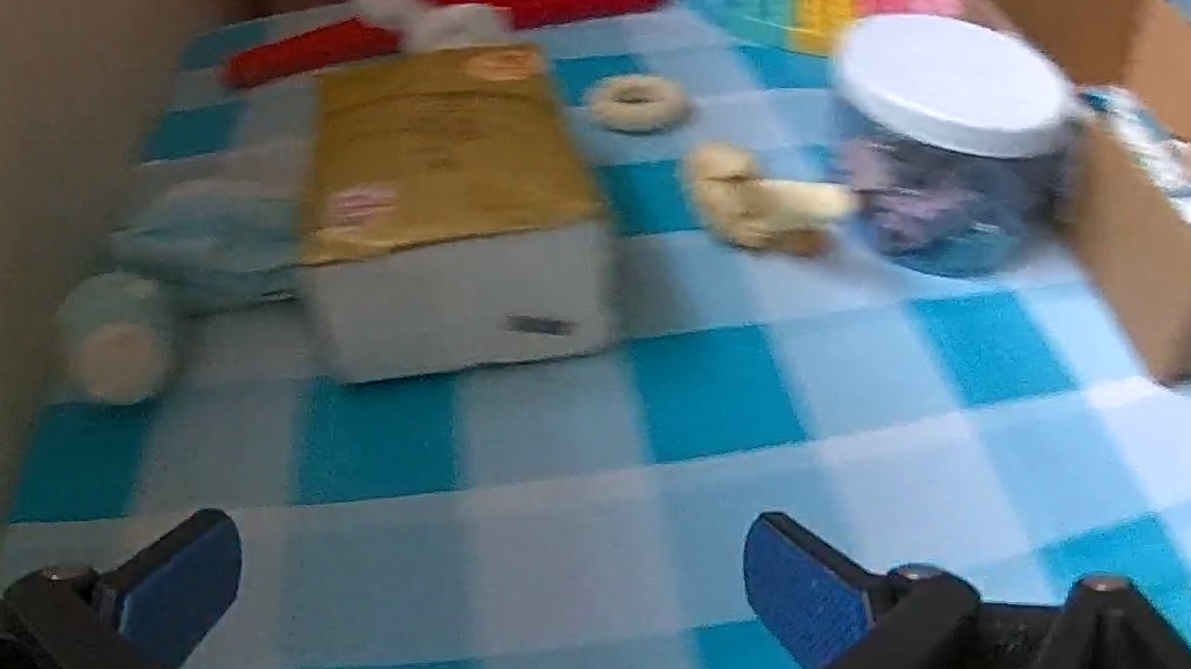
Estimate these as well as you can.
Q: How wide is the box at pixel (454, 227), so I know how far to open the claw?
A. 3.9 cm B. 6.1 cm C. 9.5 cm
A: C
